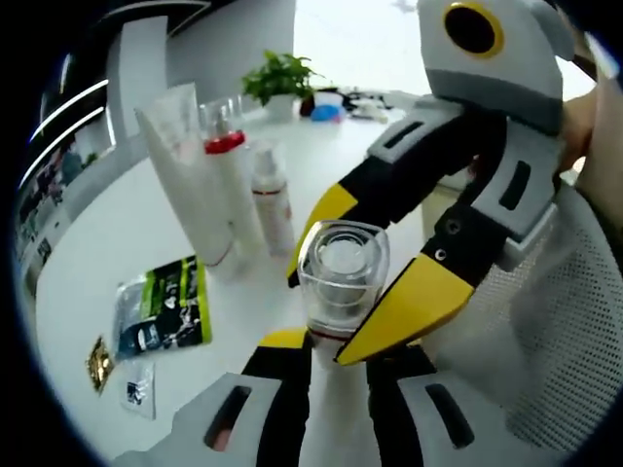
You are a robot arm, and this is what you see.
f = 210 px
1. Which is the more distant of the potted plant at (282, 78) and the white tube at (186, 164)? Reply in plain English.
Of the potted plant at (282, 78) and the white tube at (186, 164), the more remote from the camera is the potted plant.
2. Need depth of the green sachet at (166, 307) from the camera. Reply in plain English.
From the look of it, the green sachet at (166, 307) is 15.7 cm from the camera.
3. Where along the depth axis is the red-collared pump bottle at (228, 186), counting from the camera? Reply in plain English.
The red-collared pump bottle at (228, 186) is at a depth of 16.7 cm.
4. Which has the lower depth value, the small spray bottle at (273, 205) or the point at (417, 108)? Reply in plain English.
Out of the small spray bottle at (273, 205) and the point at (417, 108), closest to the camera is the point at (417, 108).
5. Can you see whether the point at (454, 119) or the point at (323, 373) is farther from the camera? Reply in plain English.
Of the point at (454, 119) and the point at (323, 373), the more distant from the viewpoint is the point at (323, 373).
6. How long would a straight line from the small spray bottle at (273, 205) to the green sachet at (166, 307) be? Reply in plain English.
The straight-line distance between the small spray bottle at (273, 205) and the green sachet at (166, 307) is 16.0 cm.
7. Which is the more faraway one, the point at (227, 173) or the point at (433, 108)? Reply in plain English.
Out of the point at (227, 173) and the point at (433, 108), the one further from the camera is the point at (227, 173).
